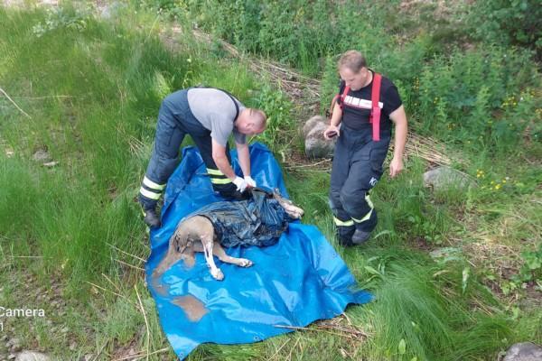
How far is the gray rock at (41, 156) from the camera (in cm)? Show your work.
Opposite edges: (32, 157), (51, 157)
Physical span ≈ 19.4 cm
Span in pixels = 51 - 32 = 19 px
Focal length ≈ 430 px
Distance from the camera = focal length × physical span / span in pixels = 430 × 19.4 / 19 = 439.1 cm
